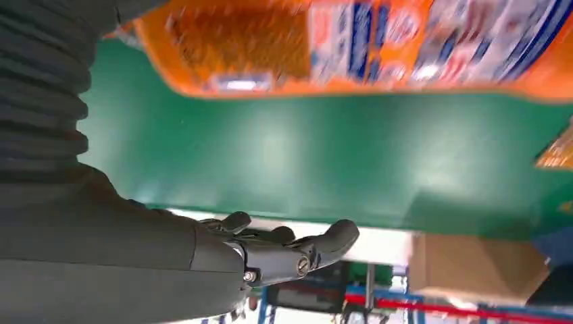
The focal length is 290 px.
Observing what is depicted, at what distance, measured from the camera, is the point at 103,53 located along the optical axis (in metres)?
0.226

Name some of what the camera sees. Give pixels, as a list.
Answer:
- blurred orange bottle (406, 46)

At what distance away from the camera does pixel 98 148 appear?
410 mm

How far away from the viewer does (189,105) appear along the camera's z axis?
28.1cm
